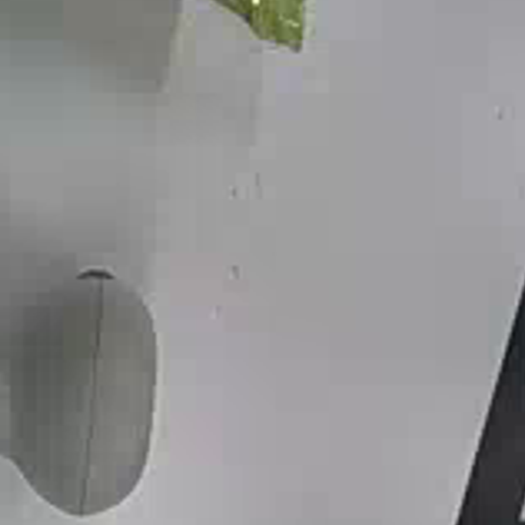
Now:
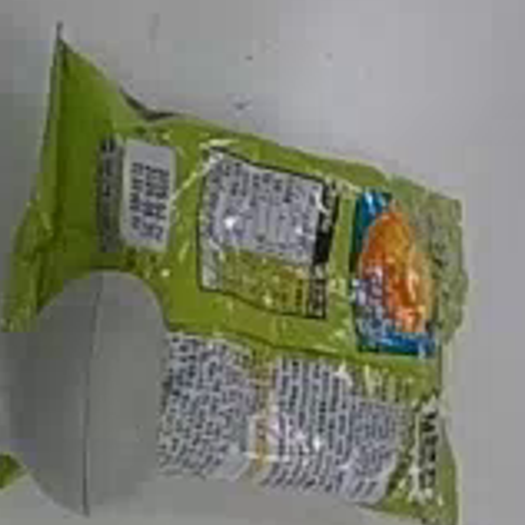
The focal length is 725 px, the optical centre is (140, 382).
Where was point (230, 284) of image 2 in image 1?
out of view
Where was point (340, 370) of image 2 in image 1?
out of view
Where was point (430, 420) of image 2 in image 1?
out of view
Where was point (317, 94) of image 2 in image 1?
out of view
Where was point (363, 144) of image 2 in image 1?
out of view
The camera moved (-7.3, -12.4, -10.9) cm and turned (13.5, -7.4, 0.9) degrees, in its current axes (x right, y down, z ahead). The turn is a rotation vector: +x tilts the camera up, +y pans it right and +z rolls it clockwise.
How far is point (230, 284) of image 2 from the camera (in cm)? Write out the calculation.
Match in image 1: out of view, so can't triangulate
Depth ≈ 27.2 cm
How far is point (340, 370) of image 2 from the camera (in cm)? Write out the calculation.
Match in image 1: out of view, so can't triangulate
Depth ≈ 29.1 cm
